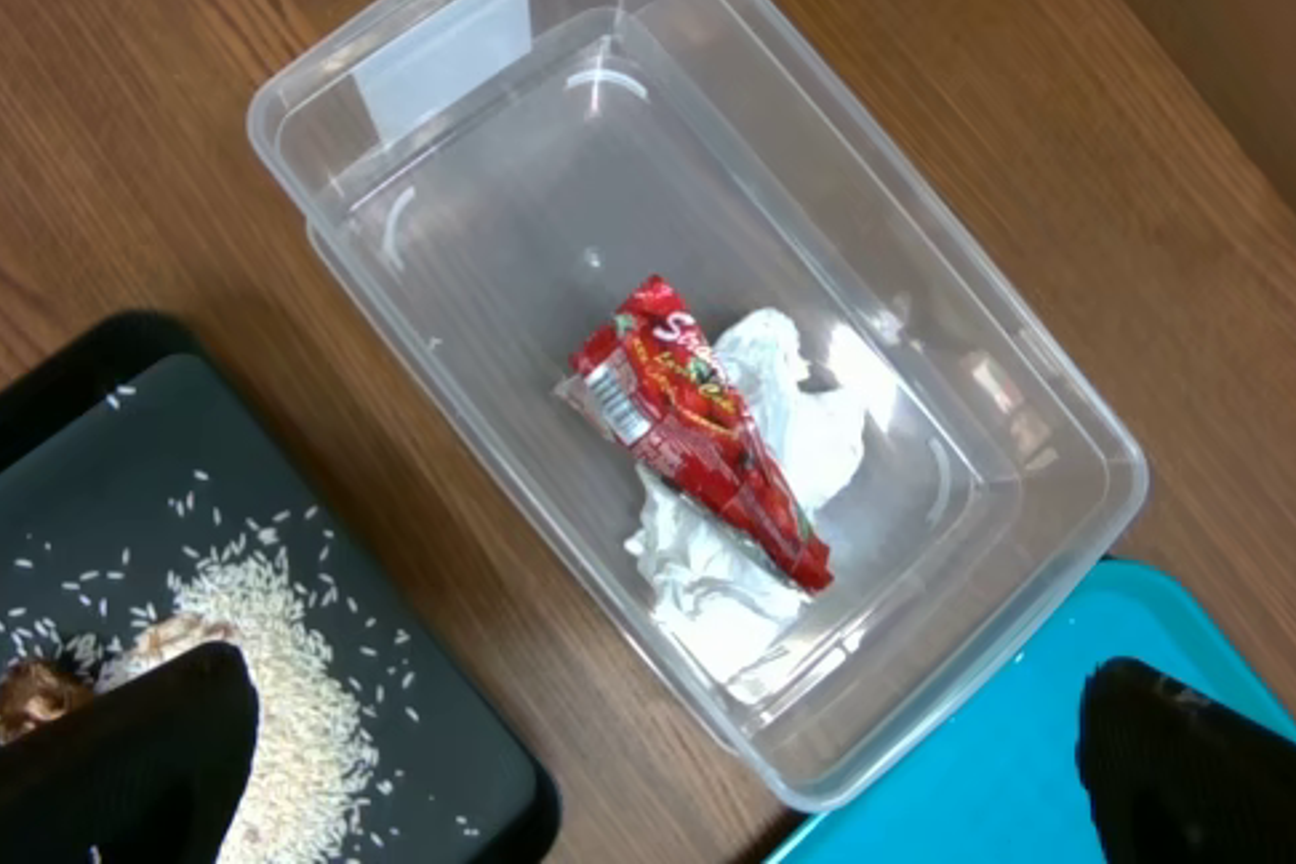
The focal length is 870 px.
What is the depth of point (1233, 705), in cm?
42.0
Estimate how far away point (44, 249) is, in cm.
37.6
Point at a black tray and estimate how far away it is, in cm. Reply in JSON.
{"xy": [44, 486], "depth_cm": 35.7}
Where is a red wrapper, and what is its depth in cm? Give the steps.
Location: (649, 385)
Edge pixels: (605, 329), (809, 521)
Span in pixels = sqrt((809 - 605)^2 + (521 - 329)^2) = 280 px
Physical span ≈ 10.9 cm
Distance from the camera = focal length * physical span / span in pixels = 870 * 10.9 / 280 = 33.9 cm
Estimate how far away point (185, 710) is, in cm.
8.2
